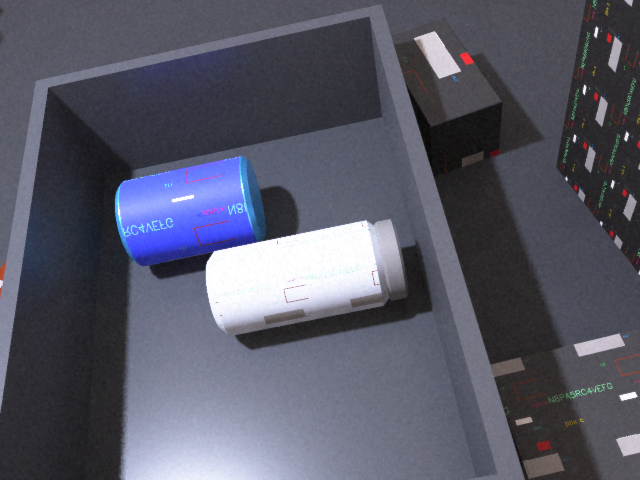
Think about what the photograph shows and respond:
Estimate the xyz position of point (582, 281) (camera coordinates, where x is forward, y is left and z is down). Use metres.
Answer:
(0.533, -0.203, 0.032)

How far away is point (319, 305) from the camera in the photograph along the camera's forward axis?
50.7 cm

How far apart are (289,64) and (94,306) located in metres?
0.265

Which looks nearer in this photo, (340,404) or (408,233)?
(340,404)

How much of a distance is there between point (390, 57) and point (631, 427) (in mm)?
313

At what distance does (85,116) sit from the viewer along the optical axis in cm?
61.3

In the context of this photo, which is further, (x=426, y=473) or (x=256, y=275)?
(x=256, y=275)

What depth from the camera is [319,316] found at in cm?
52.0

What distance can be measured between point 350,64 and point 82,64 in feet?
1.157

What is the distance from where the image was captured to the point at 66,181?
580 mm

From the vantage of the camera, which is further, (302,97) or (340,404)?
(302,97)

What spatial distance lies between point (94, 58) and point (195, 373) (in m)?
0.432

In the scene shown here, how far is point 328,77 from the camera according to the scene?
24.15 inches

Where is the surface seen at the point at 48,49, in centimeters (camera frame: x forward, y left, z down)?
(81.5, 32.0, -22.5)

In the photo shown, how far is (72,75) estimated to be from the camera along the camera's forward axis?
1.922 feet

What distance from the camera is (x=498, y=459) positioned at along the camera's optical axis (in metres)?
0.352

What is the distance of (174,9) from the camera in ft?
2.689
